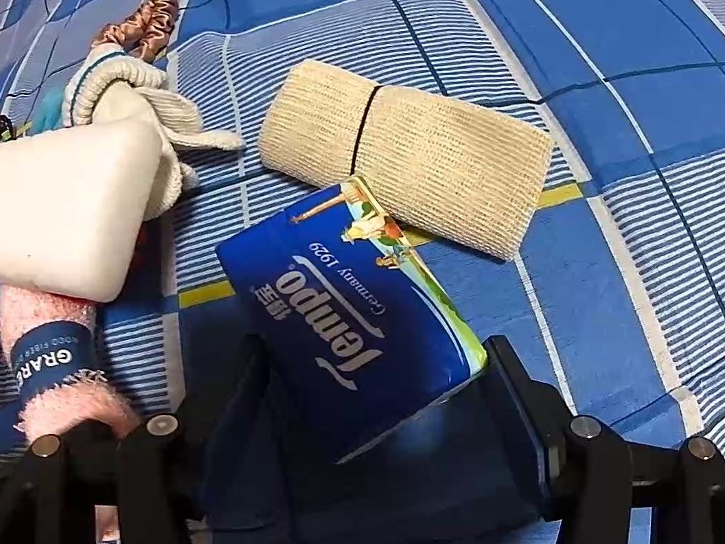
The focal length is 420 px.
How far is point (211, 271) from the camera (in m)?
0.159
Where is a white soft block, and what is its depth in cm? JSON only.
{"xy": [57, 204], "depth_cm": 10.5}
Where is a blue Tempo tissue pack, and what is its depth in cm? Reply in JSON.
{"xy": [366, 340], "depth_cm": 10.5}
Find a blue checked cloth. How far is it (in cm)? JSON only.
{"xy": [712, 272], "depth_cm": 12.8}
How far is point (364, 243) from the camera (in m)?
0.120
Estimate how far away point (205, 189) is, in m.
0.176
